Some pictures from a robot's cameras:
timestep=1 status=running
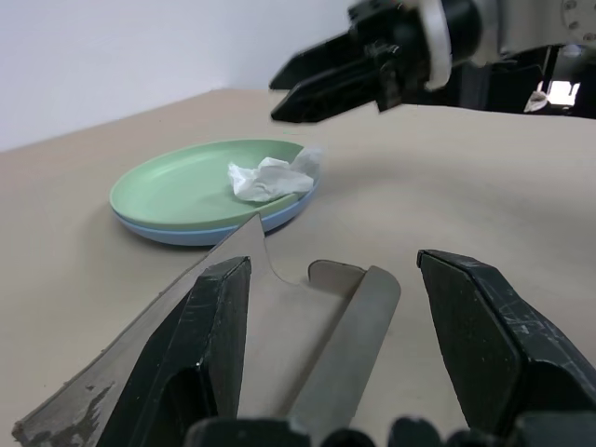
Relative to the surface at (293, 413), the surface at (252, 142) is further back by 29.3 cm.
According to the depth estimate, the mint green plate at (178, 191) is 36.3 cm from the camera.
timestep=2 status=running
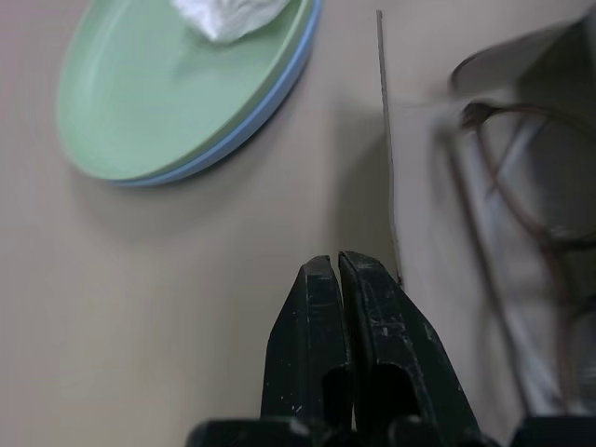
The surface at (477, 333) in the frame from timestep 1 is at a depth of 7.2 cm.
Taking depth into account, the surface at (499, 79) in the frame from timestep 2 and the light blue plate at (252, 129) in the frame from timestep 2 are 10.4 cm apart.
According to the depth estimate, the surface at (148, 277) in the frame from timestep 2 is 19.0 cm from the camera.
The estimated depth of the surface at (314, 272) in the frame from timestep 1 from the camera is 23.1 cm.
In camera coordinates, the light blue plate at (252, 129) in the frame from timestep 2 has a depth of 17.4 cm.
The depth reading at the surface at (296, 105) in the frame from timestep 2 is 17.7 cm.
